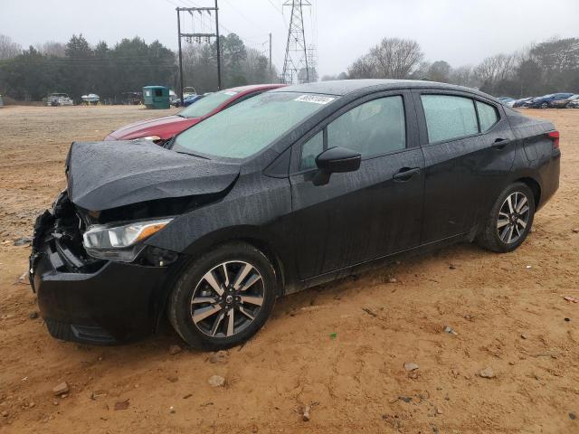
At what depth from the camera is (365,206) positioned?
3.37 m

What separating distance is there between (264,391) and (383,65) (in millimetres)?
65948

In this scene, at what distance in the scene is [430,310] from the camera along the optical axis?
3561 mm

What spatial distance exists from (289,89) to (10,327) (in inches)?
113

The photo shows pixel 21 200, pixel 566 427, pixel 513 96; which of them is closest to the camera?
pixel 566 427

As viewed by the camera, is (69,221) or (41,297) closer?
(41,297)

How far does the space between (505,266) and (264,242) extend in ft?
8.29

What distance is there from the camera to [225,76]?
259 feet

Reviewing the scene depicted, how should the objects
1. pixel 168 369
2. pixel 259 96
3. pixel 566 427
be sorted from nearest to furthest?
pixel 566 427, pixel 168 369, pixel 259 96

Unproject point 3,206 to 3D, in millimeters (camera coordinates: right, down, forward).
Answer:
(-3883, -141, 6402)

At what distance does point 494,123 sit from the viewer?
432 cm

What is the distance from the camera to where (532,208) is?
4.63 m

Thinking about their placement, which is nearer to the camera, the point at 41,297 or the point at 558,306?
the point at 41,297

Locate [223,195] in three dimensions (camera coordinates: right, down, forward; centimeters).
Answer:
(-41, -13, 289)

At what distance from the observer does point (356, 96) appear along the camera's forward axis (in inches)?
138

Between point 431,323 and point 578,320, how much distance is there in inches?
41.3

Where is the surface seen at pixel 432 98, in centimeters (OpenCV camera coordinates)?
(120, -99, 394)

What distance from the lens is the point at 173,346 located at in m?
3.06

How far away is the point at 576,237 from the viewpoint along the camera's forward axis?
5.07 m

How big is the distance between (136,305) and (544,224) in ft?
15.8

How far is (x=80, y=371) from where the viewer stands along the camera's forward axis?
287 centimetres

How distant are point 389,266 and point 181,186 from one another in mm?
2299

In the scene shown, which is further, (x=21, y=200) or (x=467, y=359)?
(x=21, y=200)
